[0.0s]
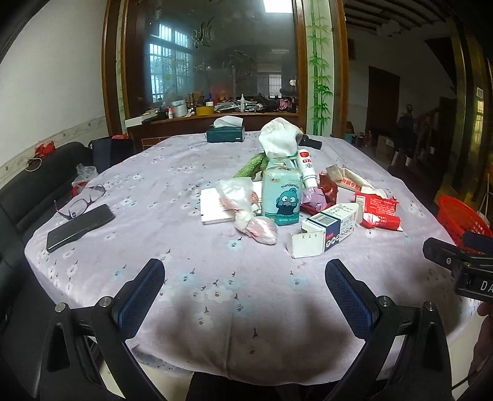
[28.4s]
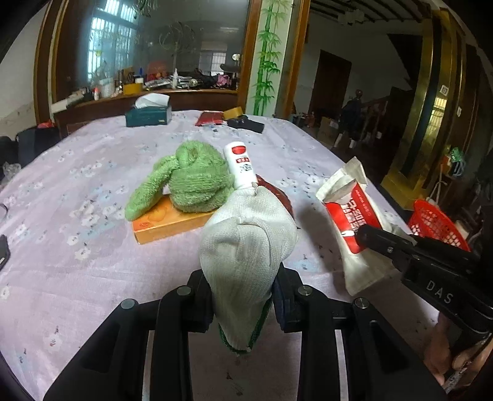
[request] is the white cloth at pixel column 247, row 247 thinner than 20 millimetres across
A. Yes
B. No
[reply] B
